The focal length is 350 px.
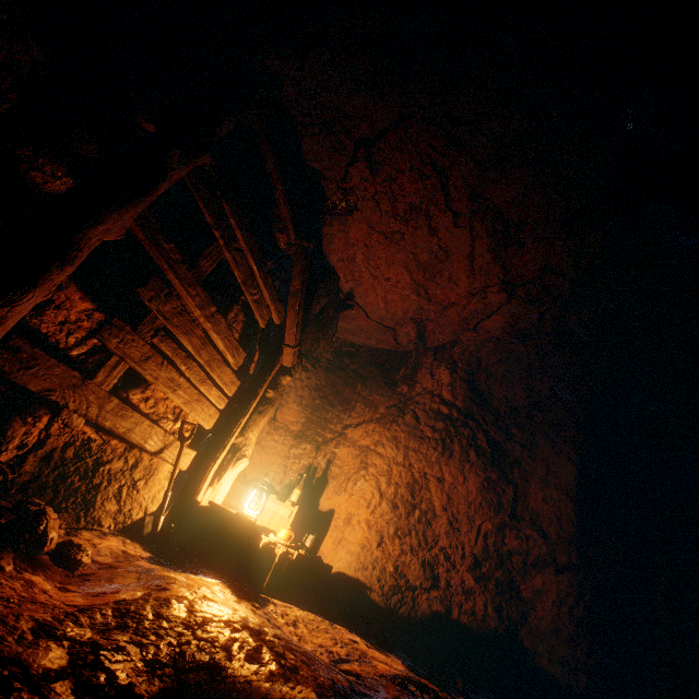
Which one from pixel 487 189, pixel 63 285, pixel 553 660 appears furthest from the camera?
pixel 553 660

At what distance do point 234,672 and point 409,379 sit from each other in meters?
5.51

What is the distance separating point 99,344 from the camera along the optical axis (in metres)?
3.44

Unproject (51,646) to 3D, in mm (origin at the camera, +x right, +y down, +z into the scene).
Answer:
(-1233, 1229, 1448)

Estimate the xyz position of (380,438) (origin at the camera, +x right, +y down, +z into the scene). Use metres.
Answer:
(0.55, 1.58, 6.21)

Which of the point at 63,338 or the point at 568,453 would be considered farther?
the point at 568,453

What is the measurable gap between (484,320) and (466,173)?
92.8 inches

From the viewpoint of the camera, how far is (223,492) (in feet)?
15.1

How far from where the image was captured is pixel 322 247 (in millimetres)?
5680

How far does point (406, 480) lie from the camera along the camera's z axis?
5.79 metres

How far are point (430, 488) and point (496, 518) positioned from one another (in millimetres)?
1067

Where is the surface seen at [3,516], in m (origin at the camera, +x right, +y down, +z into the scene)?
(-2.49, 1.20, 2.52)

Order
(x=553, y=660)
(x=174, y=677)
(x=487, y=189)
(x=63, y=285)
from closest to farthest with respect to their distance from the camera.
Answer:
(x=174, y=677)
(x=63, y=285)
(x=487, y=189)
(x=553, y=660)

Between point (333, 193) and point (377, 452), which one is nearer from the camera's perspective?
point (333, 193)

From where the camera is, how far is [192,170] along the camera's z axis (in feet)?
10.3

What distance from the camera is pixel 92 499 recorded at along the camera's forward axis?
126 inches

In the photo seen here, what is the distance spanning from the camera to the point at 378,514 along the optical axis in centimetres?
549

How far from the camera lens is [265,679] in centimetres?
171

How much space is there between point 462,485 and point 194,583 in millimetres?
4397

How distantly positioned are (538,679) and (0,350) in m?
6.93

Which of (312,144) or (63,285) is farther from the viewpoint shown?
(312,144)

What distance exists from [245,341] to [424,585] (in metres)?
4.39

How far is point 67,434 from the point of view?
3.18 meters
